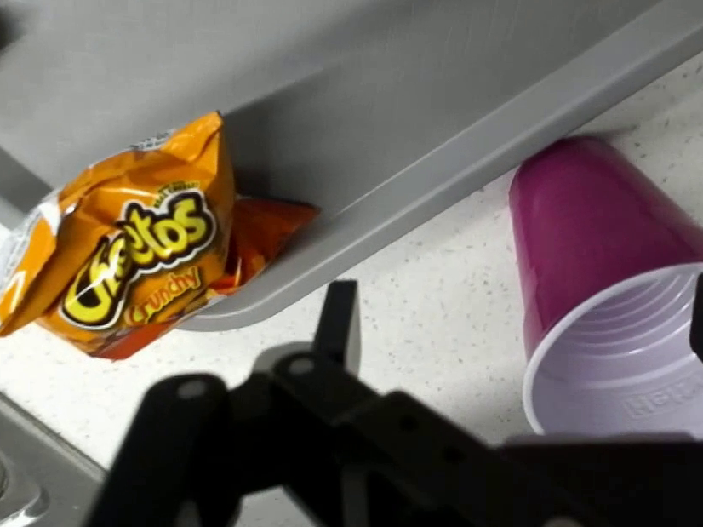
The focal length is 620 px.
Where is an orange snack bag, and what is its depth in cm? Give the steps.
Position in the image: (148, 247)
Endpoints: (88, 168), (182, 319)
Span in the image = sqrt((182 - 88)^2 + (319 - 168)^2) = 178 px
True span ≈ 6.1 cm
Distance = focal length * true span / span in the image = 620 * 6.1 / 178 = 21.2 cm
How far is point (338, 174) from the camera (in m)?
0.270
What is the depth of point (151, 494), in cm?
8.6
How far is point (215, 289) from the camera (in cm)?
23.1
